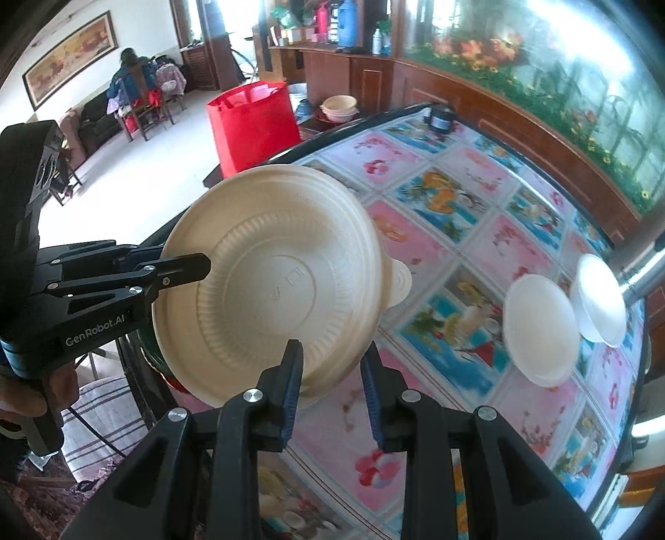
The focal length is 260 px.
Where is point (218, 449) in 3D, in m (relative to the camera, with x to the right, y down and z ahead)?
(-0.029, 0.043, 0.051)

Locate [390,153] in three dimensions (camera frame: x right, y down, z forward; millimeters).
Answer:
(109, -227, 409)

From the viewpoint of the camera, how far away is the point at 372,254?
0.376 feet

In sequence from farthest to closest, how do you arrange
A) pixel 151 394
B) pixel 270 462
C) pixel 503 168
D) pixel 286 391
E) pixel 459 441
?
pixel 503 168, pixel 151 394, pixel 270 462, pixel 286 391, pixel 459 441

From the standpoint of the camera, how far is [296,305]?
0.520 feet

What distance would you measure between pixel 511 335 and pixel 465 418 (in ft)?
0.631

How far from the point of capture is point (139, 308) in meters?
0.092

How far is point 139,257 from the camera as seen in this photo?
139 millimetres

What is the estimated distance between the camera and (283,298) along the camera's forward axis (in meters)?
0.161

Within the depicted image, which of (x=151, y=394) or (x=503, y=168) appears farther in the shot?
(x=503, y=168)

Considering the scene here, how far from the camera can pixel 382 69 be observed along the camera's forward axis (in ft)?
3.385

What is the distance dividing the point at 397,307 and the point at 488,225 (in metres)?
0.208

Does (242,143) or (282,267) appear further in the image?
(242,143)

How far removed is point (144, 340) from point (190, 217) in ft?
0.380

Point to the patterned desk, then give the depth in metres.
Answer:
(437,216), 0.333 metres

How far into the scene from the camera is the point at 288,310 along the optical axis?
0.159 metres

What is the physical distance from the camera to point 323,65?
1.130m

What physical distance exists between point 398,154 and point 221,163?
583 mm
